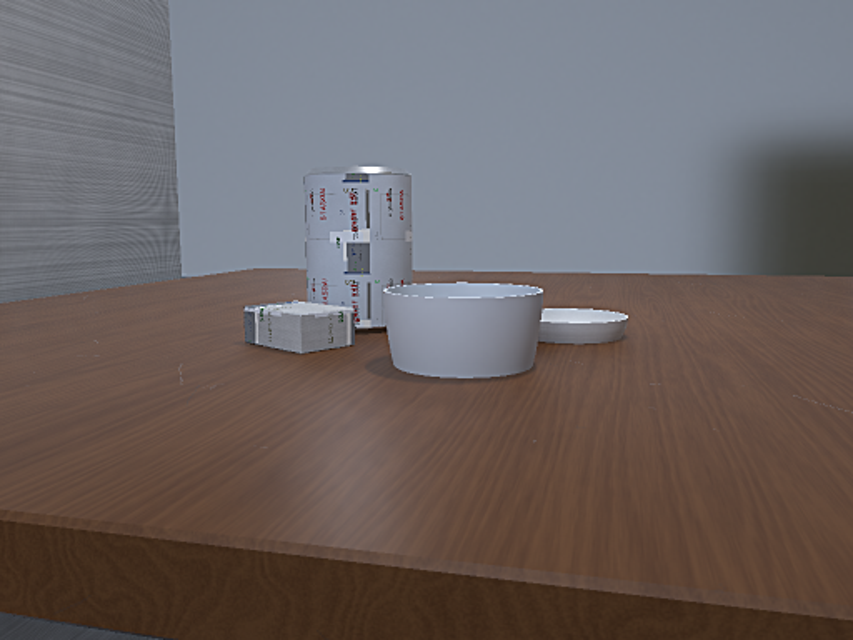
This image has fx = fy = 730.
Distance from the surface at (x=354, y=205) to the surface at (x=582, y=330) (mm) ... 165
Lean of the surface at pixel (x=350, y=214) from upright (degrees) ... 0
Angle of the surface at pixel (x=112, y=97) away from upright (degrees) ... 0
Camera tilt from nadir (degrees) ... 82
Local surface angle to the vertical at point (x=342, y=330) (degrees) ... 0
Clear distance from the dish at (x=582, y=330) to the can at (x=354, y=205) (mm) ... 73
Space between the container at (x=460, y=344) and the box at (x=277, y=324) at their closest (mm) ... 43
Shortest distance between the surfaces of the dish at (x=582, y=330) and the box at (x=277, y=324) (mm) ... 105
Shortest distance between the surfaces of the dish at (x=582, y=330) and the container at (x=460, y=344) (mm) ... 43
